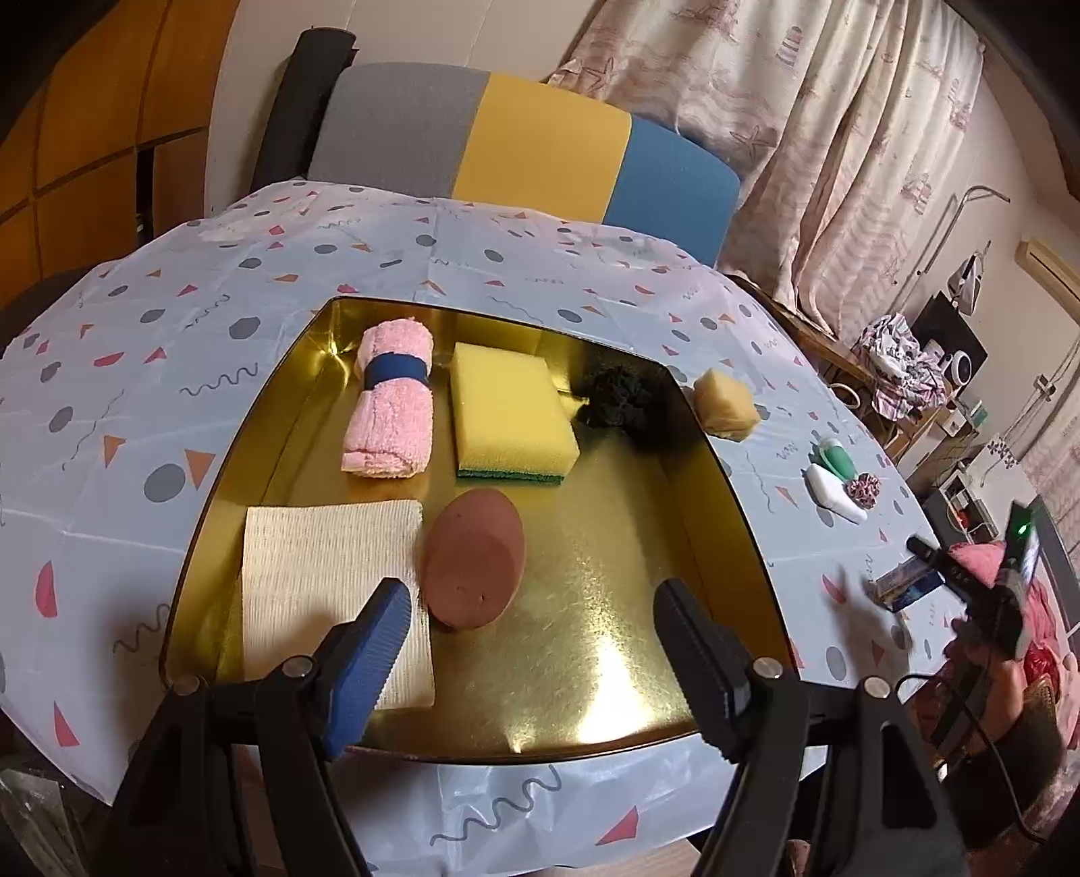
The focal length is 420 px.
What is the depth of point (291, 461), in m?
0.217
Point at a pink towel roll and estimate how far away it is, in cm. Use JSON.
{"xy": [388, 436], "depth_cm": 20.7}
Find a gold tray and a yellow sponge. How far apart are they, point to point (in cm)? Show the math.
Gold tray: at (572, 674), depth ≈ 18.8 cm
Yellow sponge: at (511, 428), depth ≈ 24.2 cm
Offset across the image ≈ 13.0 cm
Depth offset = 24.2 − 18.8 = 5.4 cm
Total distance = √(offset across the image² + depth offset²) = √(13.0² + 5.4²) = 14.1 cm
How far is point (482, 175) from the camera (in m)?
0.806
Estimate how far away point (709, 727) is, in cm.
7.0
